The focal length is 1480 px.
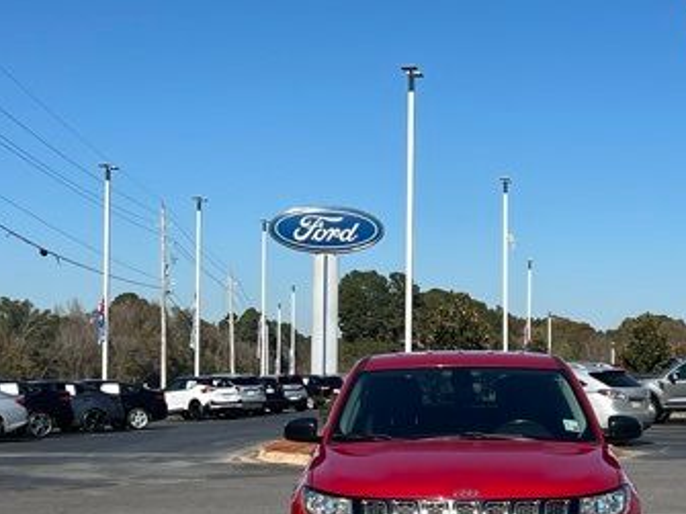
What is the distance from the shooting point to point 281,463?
25773 mm

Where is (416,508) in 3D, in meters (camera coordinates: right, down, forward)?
(0.36, 1.25, 7.29)

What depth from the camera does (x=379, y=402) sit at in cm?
888

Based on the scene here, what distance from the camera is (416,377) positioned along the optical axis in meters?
9.04

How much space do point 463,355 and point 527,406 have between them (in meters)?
0.71

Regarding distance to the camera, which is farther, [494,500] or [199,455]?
[199,455]

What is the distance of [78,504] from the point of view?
18388 mm

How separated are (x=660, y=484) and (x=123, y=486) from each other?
7612 millimetres

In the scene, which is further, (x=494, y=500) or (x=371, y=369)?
(x=371, y=369)

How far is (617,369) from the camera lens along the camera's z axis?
3268cm

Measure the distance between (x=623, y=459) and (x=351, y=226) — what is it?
119ft

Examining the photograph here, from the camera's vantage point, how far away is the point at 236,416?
185 feet

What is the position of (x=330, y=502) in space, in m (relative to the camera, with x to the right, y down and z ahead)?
(-0.06, 1.25, 7.53)

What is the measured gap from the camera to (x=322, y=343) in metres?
68.5

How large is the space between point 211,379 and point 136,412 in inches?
419

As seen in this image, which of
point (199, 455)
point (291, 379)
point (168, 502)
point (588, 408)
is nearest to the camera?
point (588, 408)

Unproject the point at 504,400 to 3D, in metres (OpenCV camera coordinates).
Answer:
(0.97, 0.86, 8.85)

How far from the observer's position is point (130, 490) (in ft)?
67.3

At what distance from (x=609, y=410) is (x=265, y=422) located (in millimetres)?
18003

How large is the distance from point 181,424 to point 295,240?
48.7 feet

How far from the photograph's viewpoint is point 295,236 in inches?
2409

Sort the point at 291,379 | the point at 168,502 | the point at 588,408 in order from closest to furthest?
the point at 588,408 < the point at 168,502 < the point at 291,379

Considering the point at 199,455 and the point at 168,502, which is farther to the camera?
the point at 199,455
